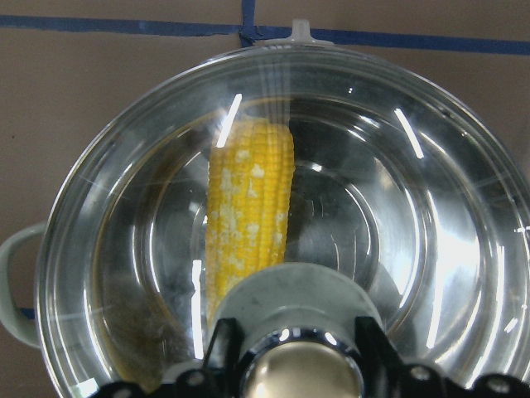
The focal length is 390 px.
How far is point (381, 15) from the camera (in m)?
0.28
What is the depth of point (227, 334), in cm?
14.0
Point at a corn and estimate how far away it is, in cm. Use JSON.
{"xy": [251, 172], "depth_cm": 21.0}
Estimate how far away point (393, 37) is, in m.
0.29
